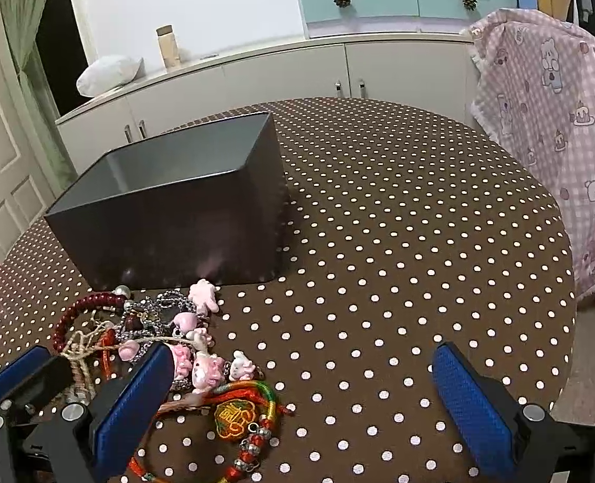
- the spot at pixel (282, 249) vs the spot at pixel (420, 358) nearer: the spot at pixel (420, 358)
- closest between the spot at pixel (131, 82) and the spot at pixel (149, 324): the spot at pixel (149, 324)
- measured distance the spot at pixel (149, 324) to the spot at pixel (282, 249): 8.9 cm
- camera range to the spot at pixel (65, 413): 6.0 cm
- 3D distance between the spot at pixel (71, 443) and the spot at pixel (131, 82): 162.0 cm
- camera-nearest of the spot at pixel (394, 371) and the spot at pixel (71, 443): the spot at pixel (71, 443)
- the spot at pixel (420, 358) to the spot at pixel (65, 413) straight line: 13.1 cm
